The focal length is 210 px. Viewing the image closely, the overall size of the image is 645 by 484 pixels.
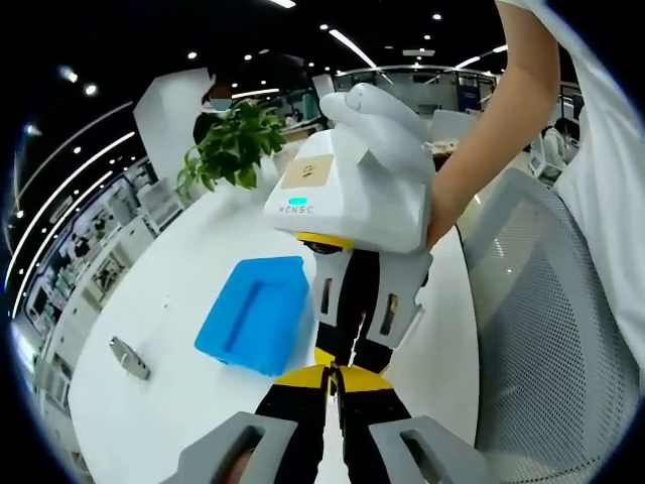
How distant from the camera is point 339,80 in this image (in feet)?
12.25

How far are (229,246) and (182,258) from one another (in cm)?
18.9

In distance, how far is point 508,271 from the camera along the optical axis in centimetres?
21.4

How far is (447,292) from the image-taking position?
0.859ft

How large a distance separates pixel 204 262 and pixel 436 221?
508 millimetres

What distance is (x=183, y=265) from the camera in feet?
1.58

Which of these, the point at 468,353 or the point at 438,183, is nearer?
the point at 438,183

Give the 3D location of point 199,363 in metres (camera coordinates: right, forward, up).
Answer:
(-0.211, 0.257, -0.159)

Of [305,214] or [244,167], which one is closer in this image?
[305,214]

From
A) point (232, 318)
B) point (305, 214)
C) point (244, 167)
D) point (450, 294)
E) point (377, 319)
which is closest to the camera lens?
point (305, 214)

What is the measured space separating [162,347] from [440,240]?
0.56 m

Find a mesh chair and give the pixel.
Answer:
(544, 304)

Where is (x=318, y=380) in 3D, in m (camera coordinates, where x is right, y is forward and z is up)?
(-0.007, 0.085, -0.053)

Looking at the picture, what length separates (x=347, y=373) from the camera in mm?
99

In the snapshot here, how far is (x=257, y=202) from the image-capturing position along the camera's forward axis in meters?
0.65

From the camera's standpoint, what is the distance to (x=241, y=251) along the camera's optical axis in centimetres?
45.2

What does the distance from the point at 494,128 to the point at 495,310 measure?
21.5cm

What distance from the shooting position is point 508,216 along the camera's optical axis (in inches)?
8.83
